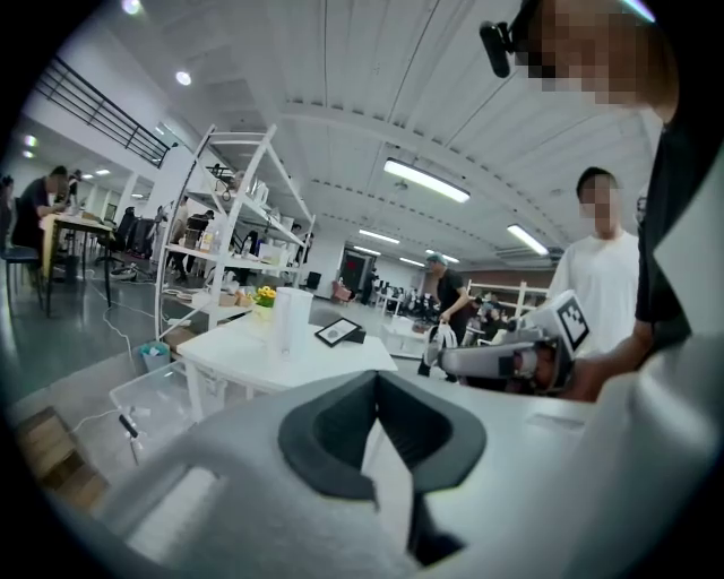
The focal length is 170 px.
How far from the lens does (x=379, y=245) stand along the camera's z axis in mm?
5110

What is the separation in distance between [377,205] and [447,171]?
174.7cm

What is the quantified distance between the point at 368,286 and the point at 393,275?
91.6 cm

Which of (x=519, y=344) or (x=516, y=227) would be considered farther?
(x=516, y=227)

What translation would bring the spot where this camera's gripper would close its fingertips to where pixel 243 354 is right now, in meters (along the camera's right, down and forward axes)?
(-0.439, 0.182, 0.374)

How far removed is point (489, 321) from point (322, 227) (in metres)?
5.132

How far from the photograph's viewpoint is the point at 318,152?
219.3 centimetres

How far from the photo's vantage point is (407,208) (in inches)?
137.06

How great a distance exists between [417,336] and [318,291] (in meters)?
3.577

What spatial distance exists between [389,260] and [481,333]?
3.313m

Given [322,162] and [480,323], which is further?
[480,323]

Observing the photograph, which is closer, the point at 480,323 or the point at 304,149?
the point at 304,149

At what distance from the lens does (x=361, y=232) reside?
478.1cm

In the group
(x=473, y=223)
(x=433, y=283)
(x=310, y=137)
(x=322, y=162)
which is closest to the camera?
(x=310, y=137)

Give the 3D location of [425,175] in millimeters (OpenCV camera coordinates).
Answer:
(670, -1320, 1776)

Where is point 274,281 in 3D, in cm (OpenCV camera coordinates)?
(-121.5, -6.6, 200.8)

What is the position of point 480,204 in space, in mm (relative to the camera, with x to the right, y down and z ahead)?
(1893, -1411, 2461)

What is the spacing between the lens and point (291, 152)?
80.37 inches

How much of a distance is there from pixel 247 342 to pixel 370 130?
213.2 centimetres

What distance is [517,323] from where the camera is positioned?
0.181 metres

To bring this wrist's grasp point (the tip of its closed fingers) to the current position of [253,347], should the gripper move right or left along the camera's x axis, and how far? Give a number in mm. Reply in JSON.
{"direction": "left", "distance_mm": 444}

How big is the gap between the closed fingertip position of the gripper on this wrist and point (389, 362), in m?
0.712

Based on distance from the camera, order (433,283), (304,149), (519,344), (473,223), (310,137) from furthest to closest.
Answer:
1. (433,283)
2. (473,223)
3. (304,149)
4. (310,137)
5. (519,344)

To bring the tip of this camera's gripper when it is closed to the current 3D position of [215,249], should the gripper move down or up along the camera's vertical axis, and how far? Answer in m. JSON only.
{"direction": "up", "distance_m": 0.316}

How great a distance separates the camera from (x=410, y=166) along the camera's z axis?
5.677 feet

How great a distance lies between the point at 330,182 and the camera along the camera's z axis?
3.106 meters

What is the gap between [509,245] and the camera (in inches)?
137.06
